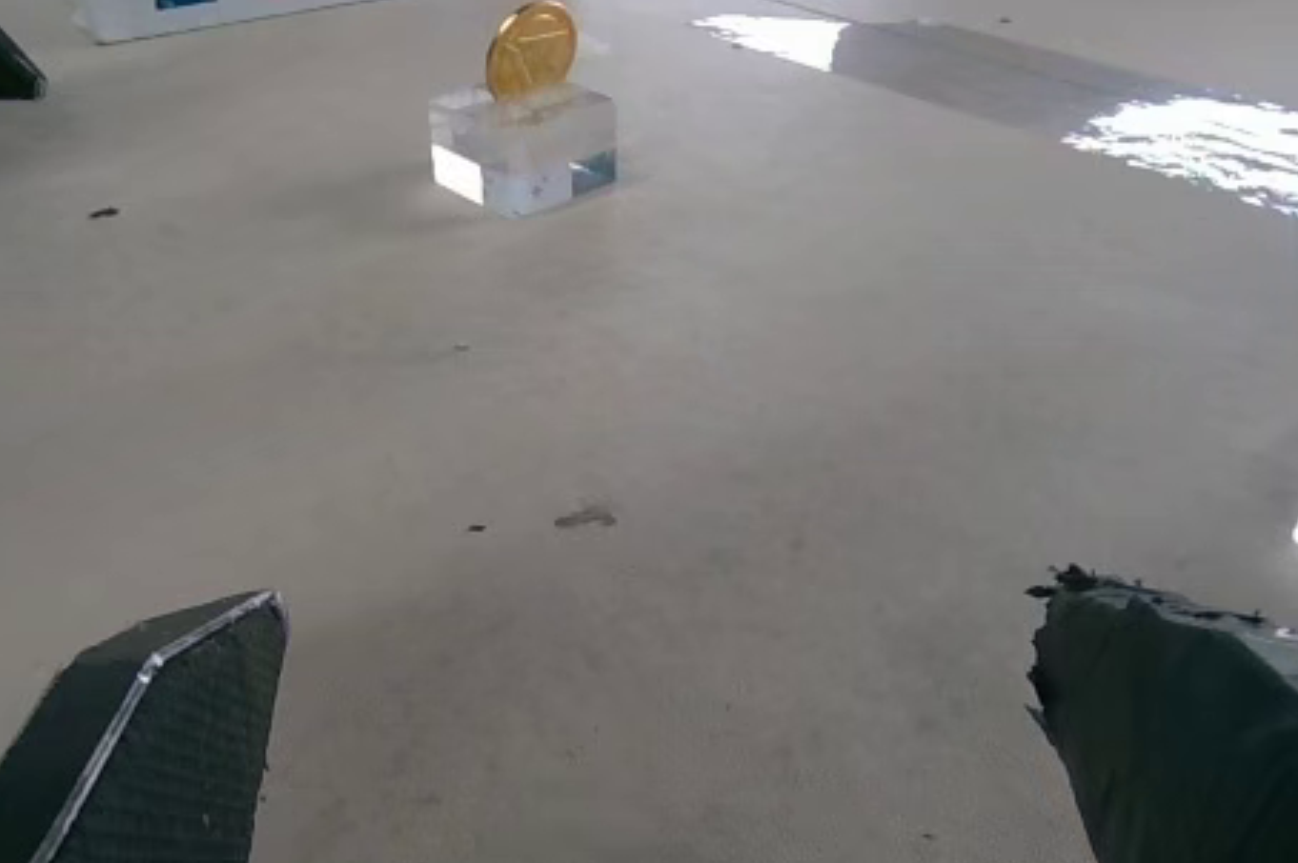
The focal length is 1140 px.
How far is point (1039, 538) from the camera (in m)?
0.16
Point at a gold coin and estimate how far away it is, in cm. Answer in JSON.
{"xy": [538, 41], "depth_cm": 25.0}
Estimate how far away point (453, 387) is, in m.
0.20
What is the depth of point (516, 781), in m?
0.14
